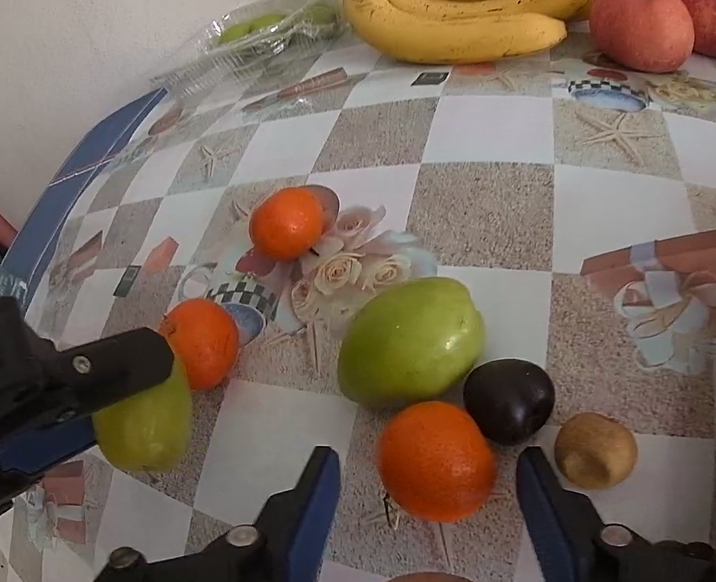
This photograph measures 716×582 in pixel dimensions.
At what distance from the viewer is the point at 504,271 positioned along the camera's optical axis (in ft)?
0.529

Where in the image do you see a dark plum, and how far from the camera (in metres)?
(508, 400), 0.114 metres

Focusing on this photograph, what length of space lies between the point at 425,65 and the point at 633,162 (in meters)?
0.170

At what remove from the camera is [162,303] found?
232 millimetres

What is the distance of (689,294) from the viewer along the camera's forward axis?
0.412ft

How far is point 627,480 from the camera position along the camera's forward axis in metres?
0.104

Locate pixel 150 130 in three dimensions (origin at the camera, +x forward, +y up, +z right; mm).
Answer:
(413, 188, -241)

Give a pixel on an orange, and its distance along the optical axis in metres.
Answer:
(437,461), 0.102 metres

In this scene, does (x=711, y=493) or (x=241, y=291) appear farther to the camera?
(x=241, y=291)

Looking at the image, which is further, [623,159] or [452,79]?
[452,79]

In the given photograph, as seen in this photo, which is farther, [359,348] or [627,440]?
[359,348]

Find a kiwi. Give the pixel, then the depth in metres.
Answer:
[597, 450], 0.095 metres

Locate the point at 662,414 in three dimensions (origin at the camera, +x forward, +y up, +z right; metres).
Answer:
(0.110, -0.040, 0.103)

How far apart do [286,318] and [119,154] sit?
0.386 metres

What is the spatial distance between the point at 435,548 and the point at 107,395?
0.113m

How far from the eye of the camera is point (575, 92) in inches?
8.07

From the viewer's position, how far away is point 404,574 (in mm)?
115

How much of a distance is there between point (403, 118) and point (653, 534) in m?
0.242

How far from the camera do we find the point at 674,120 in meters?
0.173

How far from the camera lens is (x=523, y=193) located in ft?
0.581
